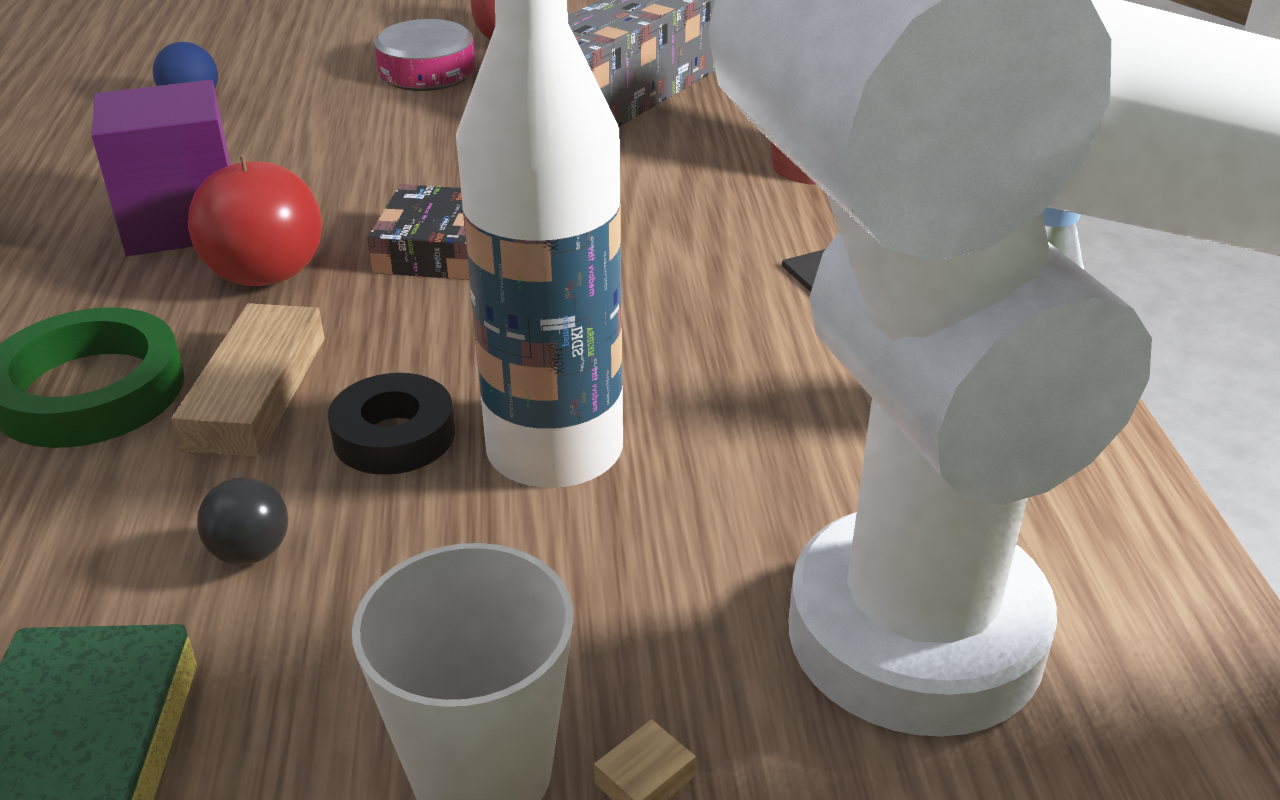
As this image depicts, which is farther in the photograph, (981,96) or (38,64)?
(38,64)

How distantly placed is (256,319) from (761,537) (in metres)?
0.34

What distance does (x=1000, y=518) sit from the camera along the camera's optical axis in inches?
19.65

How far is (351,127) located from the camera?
102.8cm

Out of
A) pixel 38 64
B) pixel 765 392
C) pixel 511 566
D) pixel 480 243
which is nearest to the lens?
pixel 511 566

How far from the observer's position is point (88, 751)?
502 mm

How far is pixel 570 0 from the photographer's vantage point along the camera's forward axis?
1.26 meters

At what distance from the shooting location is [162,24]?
1.21m

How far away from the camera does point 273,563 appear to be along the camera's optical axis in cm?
62.5

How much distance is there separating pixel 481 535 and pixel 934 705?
24.1cm

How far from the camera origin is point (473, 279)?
61.7 cm

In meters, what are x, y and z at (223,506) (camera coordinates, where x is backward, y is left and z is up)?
(-0.599, 0.198, -0.051)

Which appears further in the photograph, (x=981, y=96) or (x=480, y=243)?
(x=480, y=243)

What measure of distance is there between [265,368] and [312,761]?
26.3cm

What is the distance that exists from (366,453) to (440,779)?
237 millimetres

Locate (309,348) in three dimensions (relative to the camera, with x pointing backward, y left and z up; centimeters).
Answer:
(-75.7, 19.8, 3.1)

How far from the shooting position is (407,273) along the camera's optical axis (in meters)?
0.84
